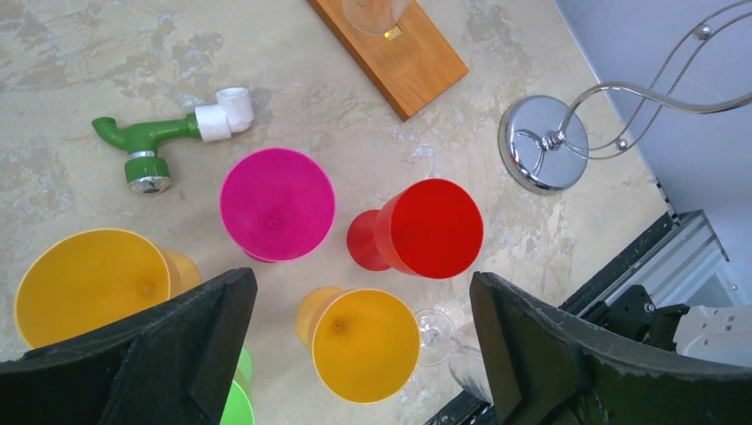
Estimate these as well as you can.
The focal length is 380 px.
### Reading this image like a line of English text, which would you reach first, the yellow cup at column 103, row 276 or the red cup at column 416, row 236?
the yellow cup

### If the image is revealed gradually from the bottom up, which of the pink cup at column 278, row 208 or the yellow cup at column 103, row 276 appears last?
the pink cup

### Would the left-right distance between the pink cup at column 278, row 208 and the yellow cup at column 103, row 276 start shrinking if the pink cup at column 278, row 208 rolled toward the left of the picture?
yes

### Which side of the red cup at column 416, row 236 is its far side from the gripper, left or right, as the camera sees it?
right

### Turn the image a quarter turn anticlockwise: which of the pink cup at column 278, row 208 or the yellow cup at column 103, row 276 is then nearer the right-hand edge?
the yellow cup

